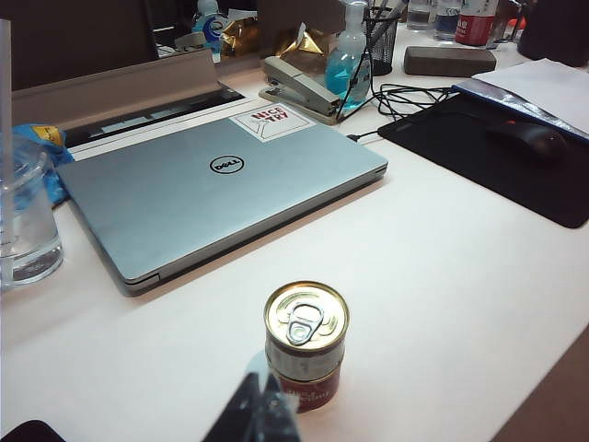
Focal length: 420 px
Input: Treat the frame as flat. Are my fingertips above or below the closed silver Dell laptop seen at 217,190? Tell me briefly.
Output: The fingertips appear below the closed silver Dell laptop seen at 217,190 in the frame.
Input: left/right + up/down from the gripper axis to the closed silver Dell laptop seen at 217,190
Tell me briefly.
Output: Move 8.4 cm to the left and 10.6 cm down.
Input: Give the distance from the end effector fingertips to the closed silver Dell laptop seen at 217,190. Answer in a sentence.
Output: The closed silver Dell laptop seen at 217,190 sits 36.6 cm from the gripper's fingertips.
